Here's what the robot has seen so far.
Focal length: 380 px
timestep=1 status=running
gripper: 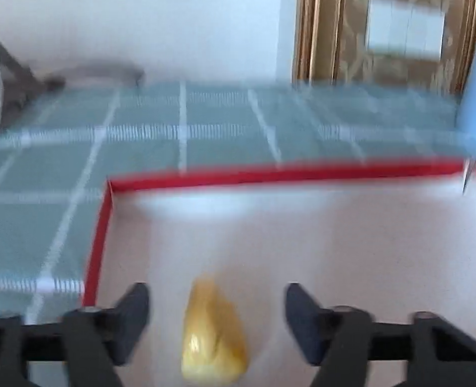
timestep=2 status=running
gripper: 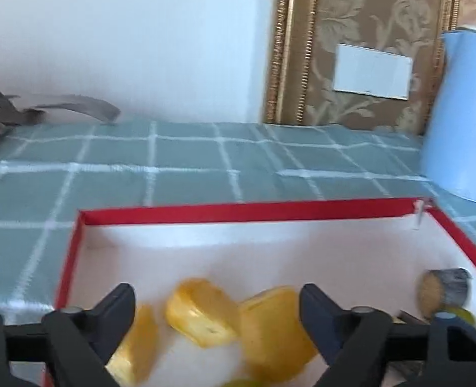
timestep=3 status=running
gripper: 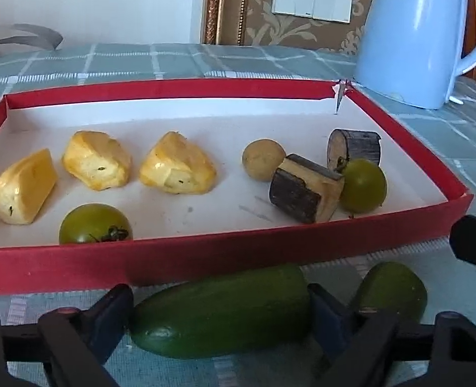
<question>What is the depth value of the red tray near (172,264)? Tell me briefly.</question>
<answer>Its depth is about 16.5cm.</answer>
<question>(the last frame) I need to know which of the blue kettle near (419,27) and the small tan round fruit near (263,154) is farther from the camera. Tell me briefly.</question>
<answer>My answer is the blue kettle.</answer>
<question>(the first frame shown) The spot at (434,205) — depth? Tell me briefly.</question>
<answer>I'd estimate 29.6cm.</answer>
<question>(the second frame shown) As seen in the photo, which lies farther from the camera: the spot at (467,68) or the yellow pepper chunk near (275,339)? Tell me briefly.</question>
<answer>The more distant is the spot at (467,68).</answer>
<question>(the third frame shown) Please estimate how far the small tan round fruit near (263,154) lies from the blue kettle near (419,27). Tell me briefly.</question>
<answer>Estimated: 36.2cm.</answer>
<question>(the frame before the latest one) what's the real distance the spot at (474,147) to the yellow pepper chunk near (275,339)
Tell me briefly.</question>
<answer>My estimate is 42.2cm.</answer>
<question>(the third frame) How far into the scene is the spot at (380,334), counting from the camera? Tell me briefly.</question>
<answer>Depth: 8.4cm.</answer>
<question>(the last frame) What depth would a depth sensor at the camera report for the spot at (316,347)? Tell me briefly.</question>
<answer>About 15.6cm.</answer>
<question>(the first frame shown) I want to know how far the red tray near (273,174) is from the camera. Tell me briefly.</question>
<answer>I'd estimate 27.8cm.</answer>
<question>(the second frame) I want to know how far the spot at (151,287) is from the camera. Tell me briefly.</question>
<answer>The camera is 25.2cm from the spot at (151,287).</answer>
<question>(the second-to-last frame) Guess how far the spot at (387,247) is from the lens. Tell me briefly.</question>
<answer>32.1cm or so.</answer>
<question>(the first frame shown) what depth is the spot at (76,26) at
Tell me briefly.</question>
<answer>60.5cm or so.</answer>
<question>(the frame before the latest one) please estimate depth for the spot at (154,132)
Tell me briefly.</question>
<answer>52.5cm, roughly.</answer>
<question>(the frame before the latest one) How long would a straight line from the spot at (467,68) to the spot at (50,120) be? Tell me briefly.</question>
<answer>roughly 62.2cm</answer>
